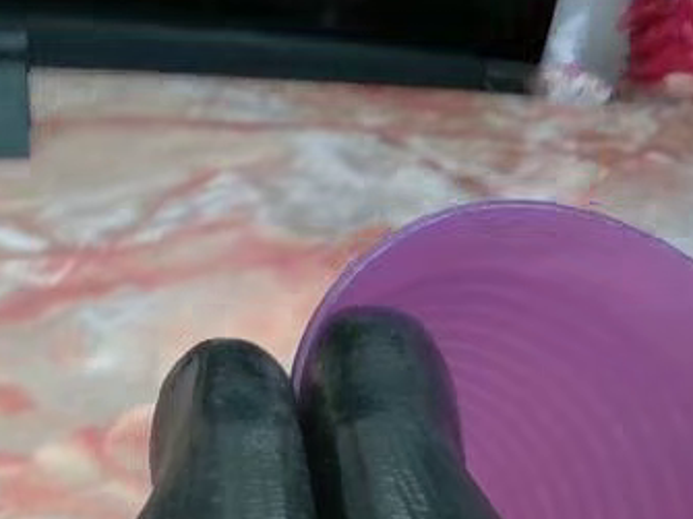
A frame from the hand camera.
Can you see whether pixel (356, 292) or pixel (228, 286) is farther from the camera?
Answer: Pixel (228, 286)
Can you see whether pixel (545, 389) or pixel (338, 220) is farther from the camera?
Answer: Pixel (338, 220)
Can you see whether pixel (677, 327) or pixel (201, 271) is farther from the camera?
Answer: Pixel (201, 271)
